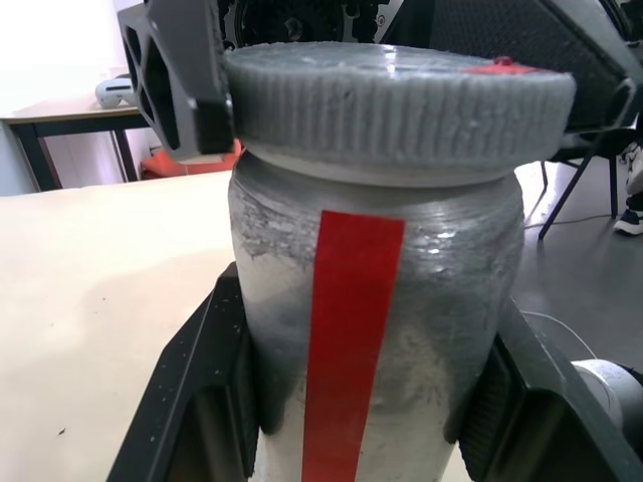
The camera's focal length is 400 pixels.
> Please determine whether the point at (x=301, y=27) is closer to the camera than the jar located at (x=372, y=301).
No.
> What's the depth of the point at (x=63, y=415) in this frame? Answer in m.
~0.212 m.
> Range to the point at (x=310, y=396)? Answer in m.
~0.061 m.
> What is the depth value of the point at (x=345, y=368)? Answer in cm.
~5.8 cm.
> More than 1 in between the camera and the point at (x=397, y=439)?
Yes.
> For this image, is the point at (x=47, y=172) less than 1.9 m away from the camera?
Yes.
